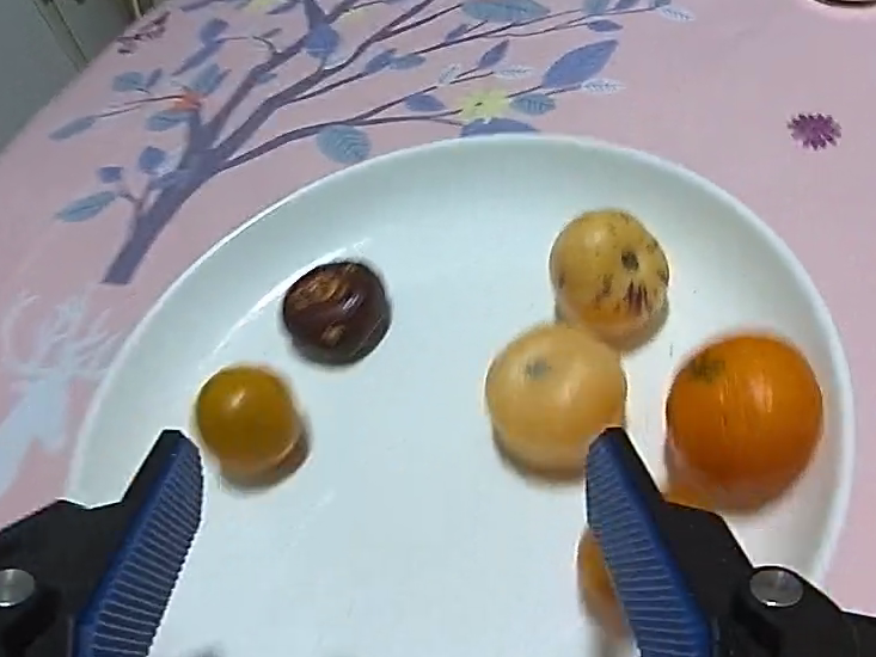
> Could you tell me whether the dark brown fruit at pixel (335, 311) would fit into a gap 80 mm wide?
Yes.
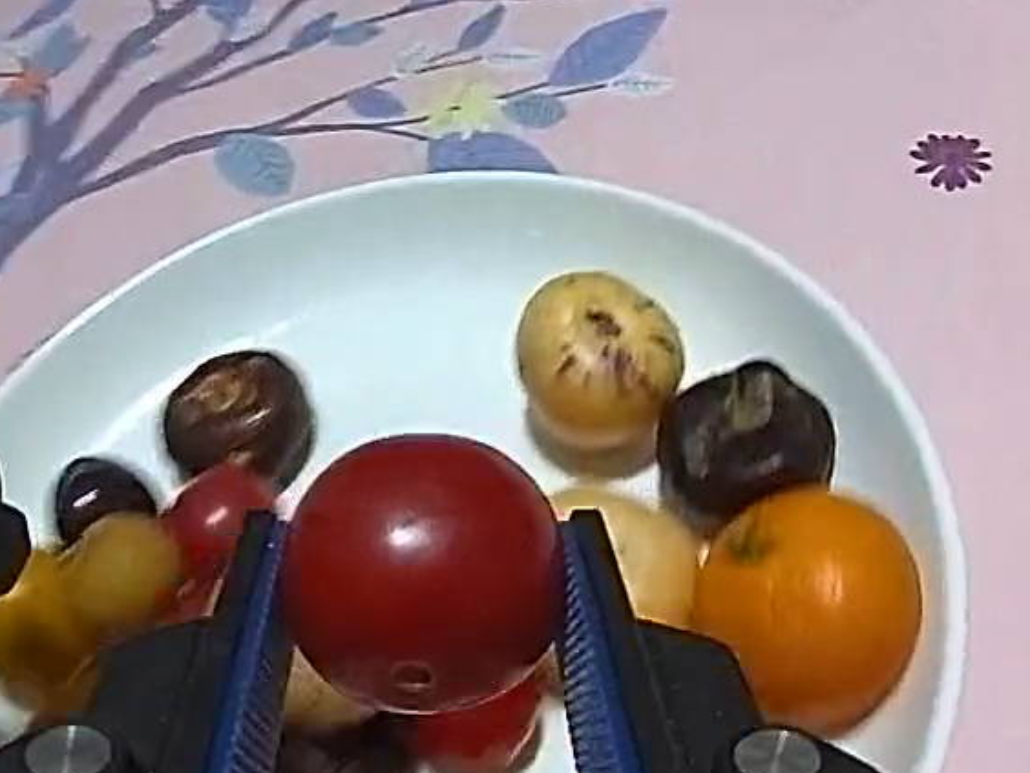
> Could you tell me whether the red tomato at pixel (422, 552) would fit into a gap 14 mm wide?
No.
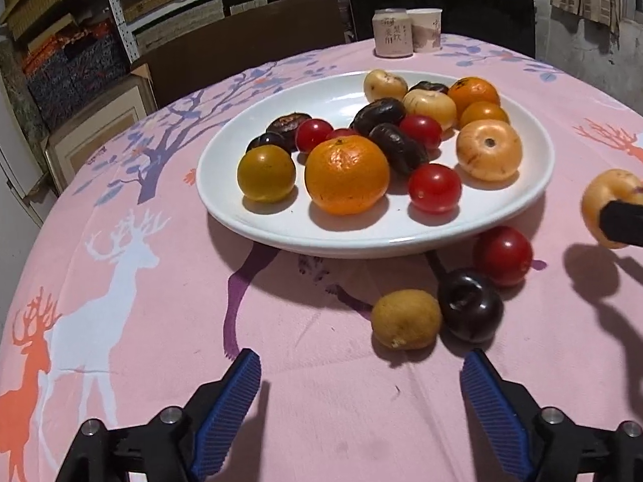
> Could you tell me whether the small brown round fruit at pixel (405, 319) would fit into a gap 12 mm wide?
No.
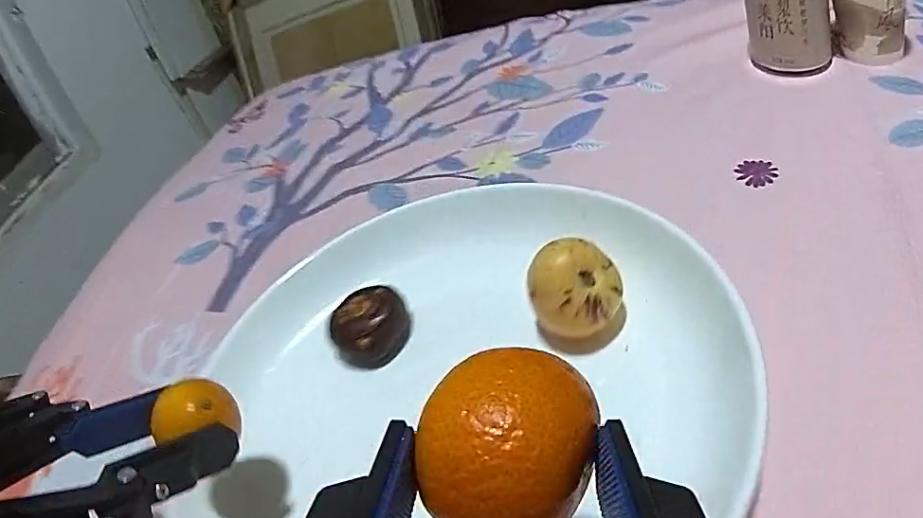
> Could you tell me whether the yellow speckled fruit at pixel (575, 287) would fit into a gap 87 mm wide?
Yes.
